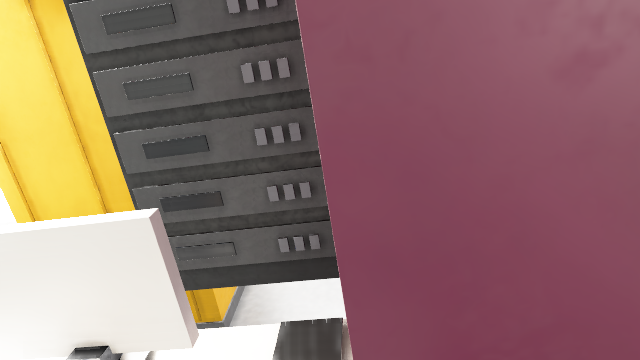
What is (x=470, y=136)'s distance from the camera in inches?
14.89

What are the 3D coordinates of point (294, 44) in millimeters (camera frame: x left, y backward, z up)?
(68, -1098, 360)

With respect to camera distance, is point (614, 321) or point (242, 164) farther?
point (242, 164)

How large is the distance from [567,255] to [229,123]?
0.960m

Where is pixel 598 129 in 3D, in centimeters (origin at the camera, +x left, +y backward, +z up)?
(-24.8, -36.7, 4.5)

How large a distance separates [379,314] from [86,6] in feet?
3.691

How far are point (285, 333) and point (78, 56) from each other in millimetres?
1548

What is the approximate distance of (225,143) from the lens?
3.990 feet

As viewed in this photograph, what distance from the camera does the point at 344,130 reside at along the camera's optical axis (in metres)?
0.385

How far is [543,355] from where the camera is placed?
18.23 inches

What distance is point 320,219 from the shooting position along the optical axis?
51.02 inches

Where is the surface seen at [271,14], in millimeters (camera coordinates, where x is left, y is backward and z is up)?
(126, -1075, 431)

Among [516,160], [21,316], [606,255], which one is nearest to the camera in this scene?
[516,160]

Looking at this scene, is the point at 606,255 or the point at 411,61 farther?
the point at 606,255

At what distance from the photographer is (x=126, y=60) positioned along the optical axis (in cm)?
115.8

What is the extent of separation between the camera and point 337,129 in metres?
0.385

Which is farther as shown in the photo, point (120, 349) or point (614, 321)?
point (120, 349)

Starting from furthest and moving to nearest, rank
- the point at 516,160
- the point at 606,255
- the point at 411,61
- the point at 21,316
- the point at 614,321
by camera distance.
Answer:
1. the point at 21,316
2. the point at 614,321
3. the point at 606,255
4. the point at 516,160
5. the point at 411,61

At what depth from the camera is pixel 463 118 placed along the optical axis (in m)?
0.373

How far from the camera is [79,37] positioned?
1144 mm

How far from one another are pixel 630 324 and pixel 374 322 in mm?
270

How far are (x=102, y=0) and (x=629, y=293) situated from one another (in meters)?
1.265

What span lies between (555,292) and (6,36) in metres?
2.280
